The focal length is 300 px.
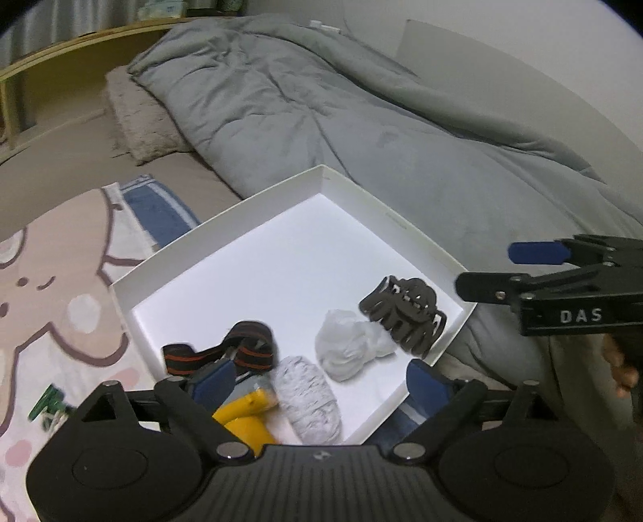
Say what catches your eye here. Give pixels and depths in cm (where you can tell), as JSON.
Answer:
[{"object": "white tray", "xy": [257, 217], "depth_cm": 37.1}, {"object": "fuzzy grey knit sock", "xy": [306, 396], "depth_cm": 23.4}, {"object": "white box", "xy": [277, 192], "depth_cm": 36.8}, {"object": "striped band", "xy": [241, 352]}]

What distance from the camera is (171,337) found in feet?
0.95

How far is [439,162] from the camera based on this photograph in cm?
36.7

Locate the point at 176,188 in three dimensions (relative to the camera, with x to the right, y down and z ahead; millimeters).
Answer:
(-274, -200, 497)

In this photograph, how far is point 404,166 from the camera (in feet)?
1.22

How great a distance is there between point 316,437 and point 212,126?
54.1cm

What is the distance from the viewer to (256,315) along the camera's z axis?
1.031 feet

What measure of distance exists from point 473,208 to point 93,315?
1.577 feet

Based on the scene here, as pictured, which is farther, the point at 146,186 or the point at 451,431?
the point at 146,186

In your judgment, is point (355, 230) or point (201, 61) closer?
point (355, 230)

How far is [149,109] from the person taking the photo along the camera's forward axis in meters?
0.52

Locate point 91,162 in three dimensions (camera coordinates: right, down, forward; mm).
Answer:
(-558, -320, 513)

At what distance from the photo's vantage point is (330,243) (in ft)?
1.23

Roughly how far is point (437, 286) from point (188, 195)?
443 mm

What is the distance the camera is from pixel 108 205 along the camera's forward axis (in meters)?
0.38

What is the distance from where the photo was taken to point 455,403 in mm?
82

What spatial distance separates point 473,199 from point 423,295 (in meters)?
0.15

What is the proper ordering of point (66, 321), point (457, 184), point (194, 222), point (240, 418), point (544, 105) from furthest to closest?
point (544, 105) > point (194, 222) > point (457, 184) > point (66, 321) > point (240, 418)
